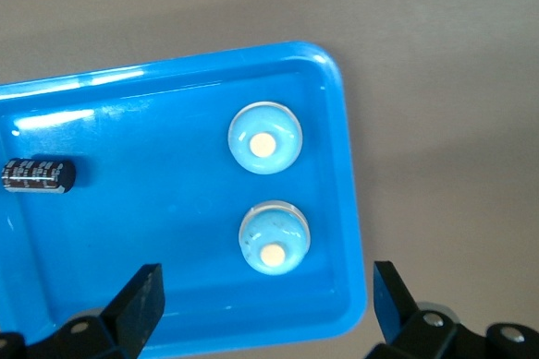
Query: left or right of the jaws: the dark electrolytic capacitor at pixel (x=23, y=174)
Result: left
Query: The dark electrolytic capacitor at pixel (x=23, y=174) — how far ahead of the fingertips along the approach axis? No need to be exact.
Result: 137 millimeters
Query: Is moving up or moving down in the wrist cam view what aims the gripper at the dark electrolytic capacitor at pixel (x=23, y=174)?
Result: up
